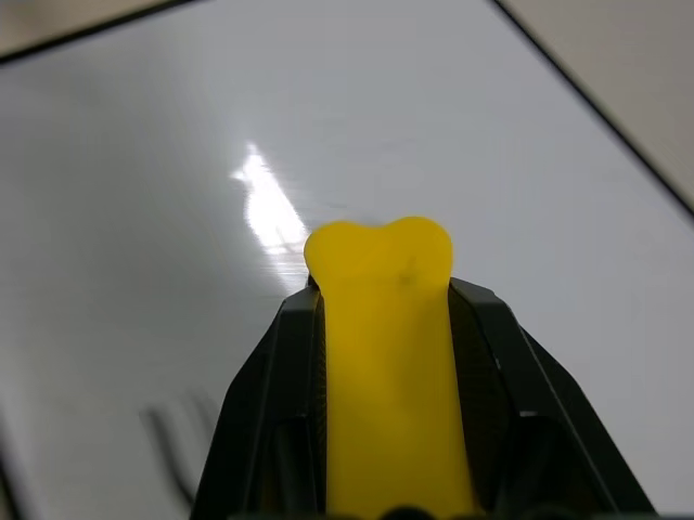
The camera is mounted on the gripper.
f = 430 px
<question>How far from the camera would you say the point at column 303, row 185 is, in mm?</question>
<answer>128 mm.</answer>
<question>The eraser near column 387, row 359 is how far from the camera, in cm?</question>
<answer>8.5 cm.</answer>
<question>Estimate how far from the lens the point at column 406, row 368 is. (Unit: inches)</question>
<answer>3.3 in.</answer>
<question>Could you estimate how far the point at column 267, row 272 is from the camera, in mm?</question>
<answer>118 mm.</answer>
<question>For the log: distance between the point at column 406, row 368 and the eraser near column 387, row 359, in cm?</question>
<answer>0.4 cm.</answer>
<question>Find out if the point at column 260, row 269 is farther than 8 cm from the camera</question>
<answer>Yep.</answer>
